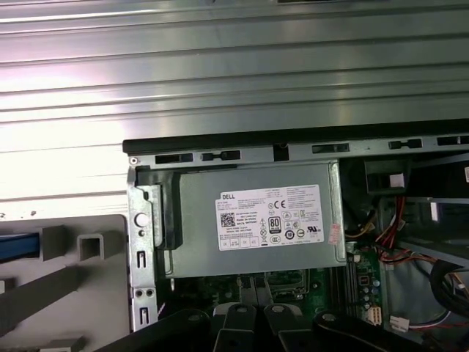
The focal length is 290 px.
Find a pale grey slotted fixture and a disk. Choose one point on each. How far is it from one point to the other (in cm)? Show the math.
Pale grey slotted fixture: pixel (95, 292), depth ≈ 36.0 cm
Disk: pixel (15, 247), depth ≈ 29.4 cm
Offset in the image plane ≈ 8.8 cm
Depth offset = 36.0 - 29.4 = 6.6 cm
Straight-line distance = √(offset in the image plane² + depth offset²) = √(8.8² + 6.6²) = 11.0 cm
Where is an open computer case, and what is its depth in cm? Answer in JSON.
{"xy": [140, 243], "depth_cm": 19.8}
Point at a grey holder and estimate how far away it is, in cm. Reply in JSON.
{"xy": [95, 308], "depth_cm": 35.9}
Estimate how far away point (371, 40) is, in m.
0.386
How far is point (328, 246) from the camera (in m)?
0.213
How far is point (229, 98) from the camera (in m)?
0.381
